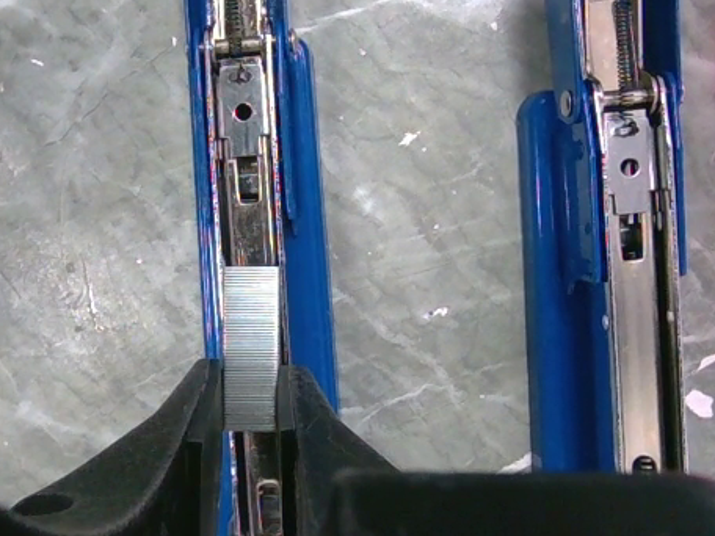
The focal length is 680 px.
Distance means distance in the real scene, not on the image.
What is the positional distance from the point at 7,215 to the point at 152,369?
60 millimetres

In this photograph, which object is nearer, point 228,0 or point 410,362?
point 228,0

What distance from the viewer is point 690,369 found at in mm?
191

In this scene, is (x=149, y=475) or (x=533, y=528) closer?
(x=533, y=528)

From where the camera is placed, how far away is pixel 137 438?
0.318ft

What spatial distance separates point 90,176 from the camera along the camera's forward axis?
0.182 metres

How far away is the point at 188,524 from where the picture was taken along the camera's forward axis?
0.083 metres

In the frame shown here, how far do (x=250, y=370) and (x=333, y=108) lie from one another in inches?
2.97

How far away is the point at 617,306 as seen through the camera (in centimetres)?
16.2

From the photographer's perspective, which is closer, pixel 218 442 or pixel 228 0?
pixel 218 442

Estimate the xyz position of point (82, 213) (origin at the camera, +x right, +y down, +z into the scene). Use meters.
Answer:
(-0.077, -0.015, 0.182)

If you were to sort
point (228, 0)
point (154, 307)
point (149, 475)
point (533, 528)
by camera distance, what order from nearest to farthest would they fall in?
point (533, 528) < point (149, 475) < point (228, 0) < point (154, 307)

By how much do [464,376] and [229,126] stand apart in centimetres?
9.1

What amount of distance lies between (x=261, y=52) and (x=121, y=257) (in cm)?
6.8

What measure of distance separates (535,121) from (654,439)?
8.1cm

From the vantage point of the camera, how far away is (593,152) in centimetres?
15.8

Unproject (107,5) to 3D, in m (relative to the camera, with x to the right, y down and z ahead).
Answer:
(-0.068, -0.071, 0.179)

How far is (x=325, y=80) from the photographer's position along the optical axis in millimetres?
182

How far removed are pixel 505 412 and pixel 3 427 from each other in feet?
0.469

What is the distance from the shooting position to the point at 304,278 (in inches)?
6.88

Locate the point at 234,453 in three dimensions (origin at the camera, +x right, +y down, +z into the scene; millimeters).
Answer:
(-29, 43, 154)

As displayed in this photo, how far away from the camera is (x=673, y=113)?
15.8cm

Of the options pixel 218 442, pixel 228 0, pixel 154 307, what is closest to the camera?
pixel 218 442
